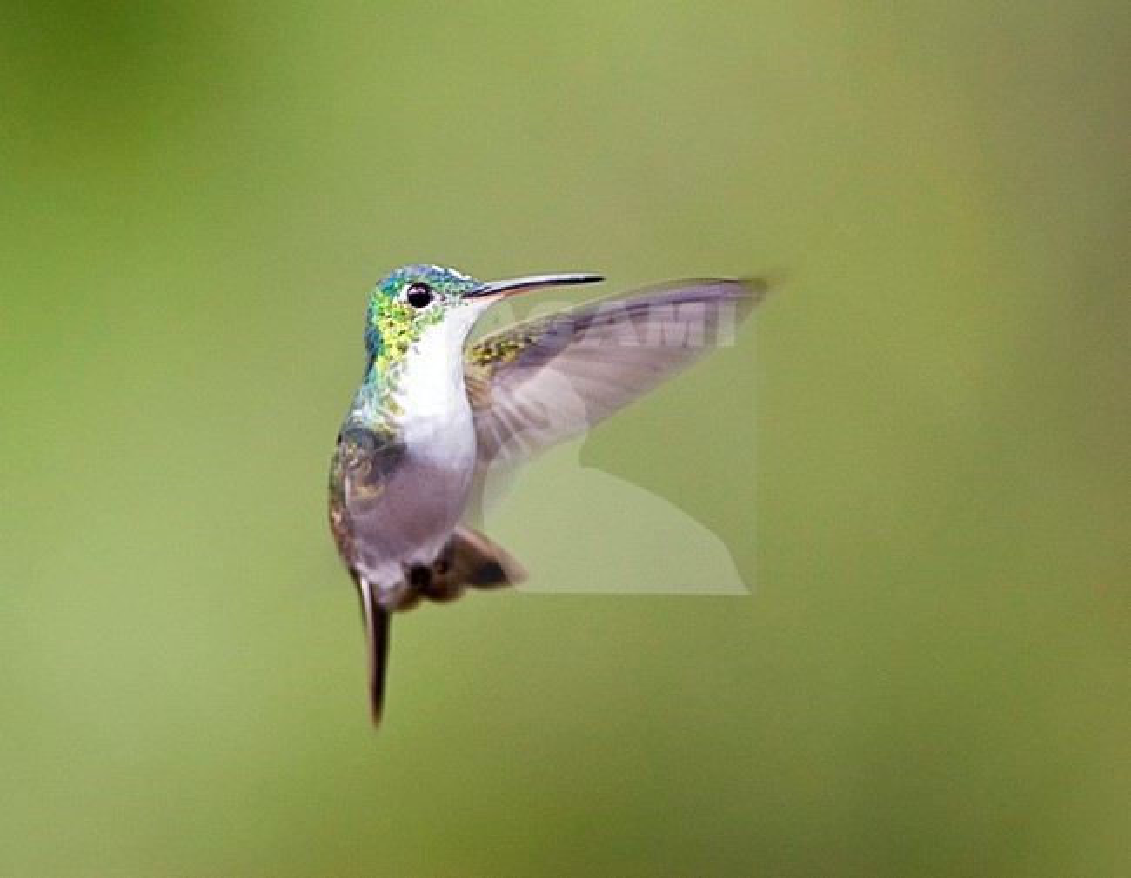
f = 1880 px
* **distance from camera to the hovering hummingbird at (486,418):** 294 millimetres
* **distance from camera to the spot at pixel (401,327):** 266 millimetres
* **the spot at pixel (517,534) vs the spot at pixel (388,515) closest:** the spot at pixel (388,515)
* **the spot at pixel (709,319) distance from viewpoint:** 281 millimetres
